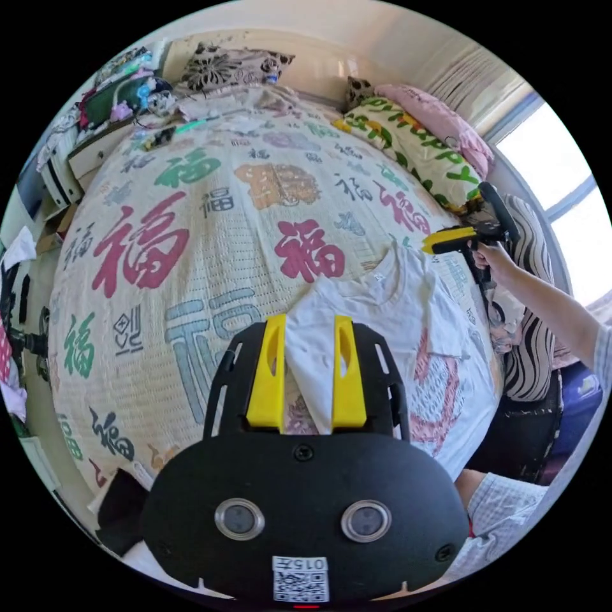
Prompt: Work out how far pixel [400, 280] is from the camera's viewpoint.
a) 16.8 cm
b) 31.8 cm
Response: b

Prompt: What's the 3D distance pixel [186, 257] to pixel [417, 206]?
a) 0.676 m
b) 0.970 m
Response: a

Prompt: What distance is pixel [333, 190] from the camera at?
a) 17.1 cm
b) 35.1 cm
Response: b

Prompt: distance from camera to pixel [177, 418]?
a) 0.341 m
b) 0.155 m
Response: b

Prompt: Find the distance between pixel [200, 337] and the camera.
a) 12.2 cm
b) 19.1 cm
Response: b

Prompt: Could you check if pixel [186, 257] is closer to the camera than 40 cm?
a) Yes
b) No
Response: a

